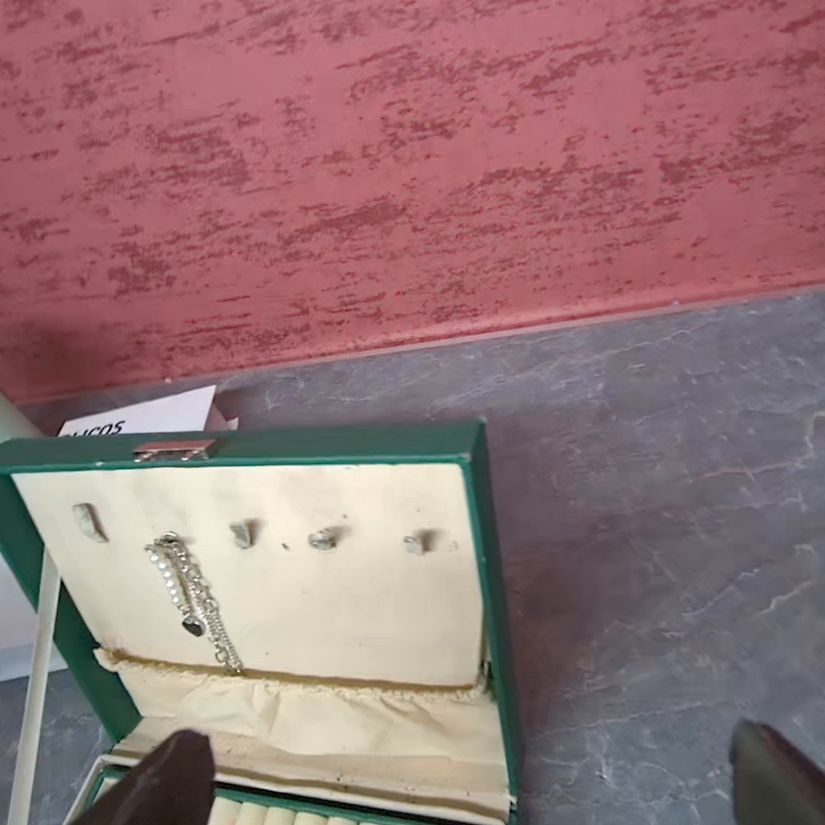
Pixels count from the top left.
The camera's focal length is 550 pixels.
fingertips to the dark green jewelry box at column 382, row 465, forward component along the approach axis only?
A: 42.3 cm B: 21.2 cm C: 5.3 cm D: 10.6 cm
D
distance from fingertips to the lid at column 333, row 529?
A: 67.2 cm B: 14.2 cm C: 30.9 cm
B
Does the end effector need a leftward or rightward shift to align with the dark green jewelry box at column 382, row 465?
A: left B: right
A
